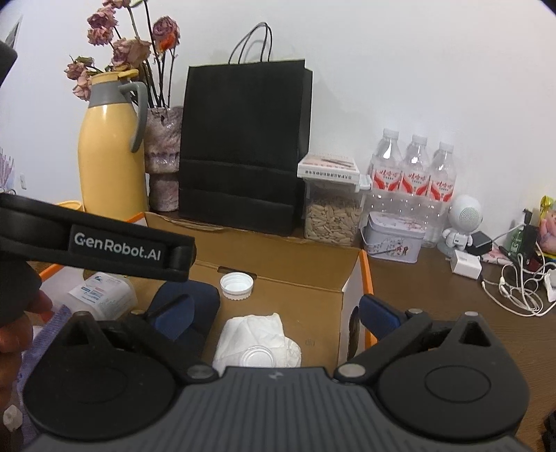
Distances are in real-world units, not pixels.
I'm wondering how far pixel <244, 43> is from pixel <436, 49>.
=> approx. 425 millimetres
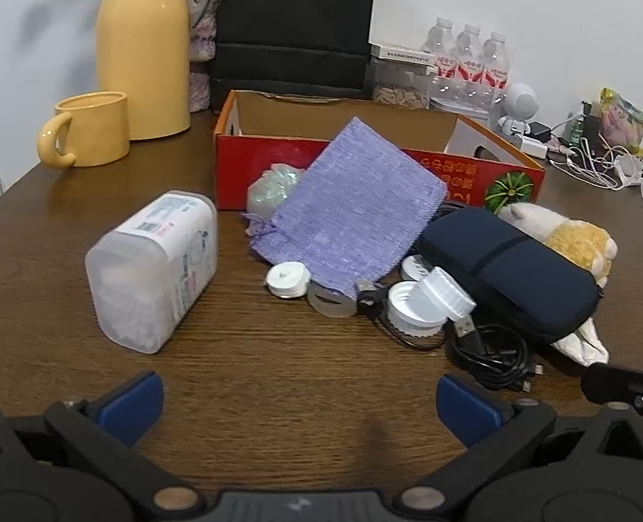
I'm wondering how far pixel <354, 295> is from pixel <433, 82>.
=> approx. 626 millimetres
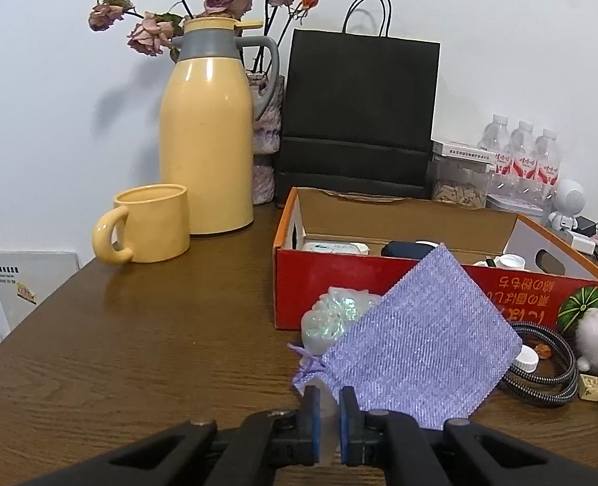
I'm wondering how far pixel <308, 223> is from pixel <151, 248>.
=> approx. 206 millimetres
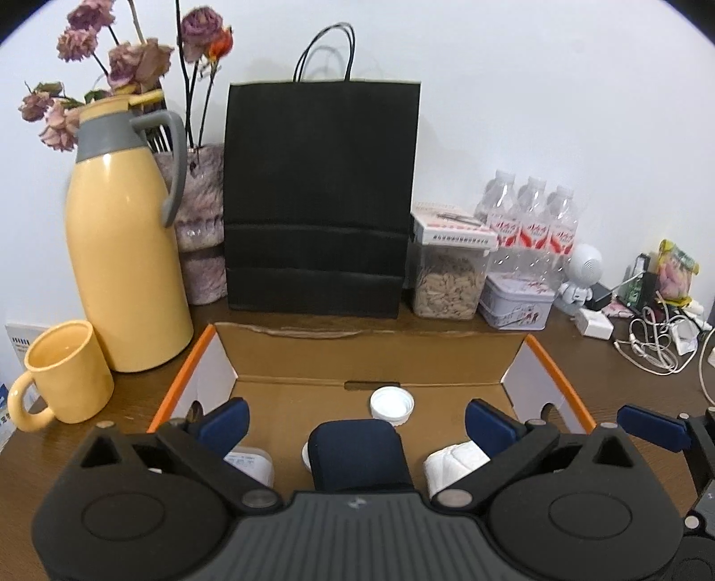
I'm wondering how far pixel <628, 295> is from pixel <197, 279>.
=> approx. 844 millimetres
